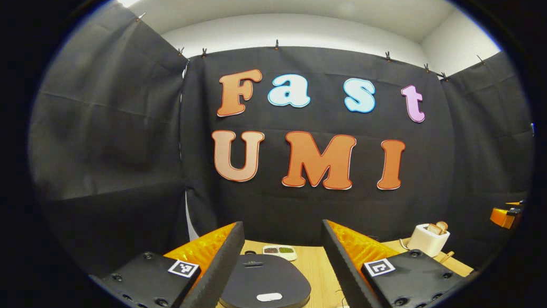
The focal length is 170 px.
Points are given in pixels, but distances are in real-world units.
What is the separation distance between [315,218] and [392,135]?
658 mm

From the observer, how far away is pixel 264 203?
0.894 meters

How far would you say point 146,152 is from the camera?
27.25 inches

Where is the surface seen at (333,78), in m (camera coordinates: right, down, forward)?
(0.336, -0.480, 0.820)

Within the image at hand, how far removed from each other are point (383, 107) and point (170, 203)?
138.2cm

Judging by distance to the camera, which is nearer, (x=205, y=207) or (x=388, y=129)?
(x=388, y=129)

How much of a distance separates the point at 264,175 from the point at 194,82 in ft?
2.753

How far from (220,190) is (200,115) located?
549 mm

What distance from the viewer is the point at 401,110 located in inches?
28.58

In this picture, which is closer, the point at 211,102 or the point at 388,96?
the point at 388,96

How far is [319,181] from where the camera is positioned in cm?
83.1

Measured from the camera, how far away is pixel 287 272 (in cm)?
34.8

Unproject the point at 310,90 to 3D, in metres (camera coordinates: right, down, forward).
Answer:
(0.198, -0.392, 0.852)

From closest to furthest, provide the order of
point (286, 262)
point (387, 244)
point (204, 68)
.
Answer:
1. point (286, 262)
2. point (387, 244)
3. point (204, 68)

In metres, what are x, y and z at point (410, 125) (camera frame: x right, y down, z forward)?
(0.767, -0.182, 0.711)

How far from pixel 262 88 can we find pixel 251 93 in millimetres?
70

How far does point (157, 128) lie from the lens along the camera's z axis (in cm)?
77.2

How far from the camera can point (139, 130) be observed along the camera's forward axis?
2.087 feet

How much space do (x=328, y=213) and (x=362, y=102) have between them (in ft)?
2.312

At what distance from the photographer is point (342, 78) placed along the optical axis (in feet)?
2.653

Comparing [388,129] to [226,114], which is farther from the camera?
[226,114]

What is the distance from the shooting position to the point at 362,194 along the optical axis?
0.781 meters

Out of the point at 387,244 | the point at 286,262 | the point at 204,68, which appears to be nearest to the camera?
the point at 286,262
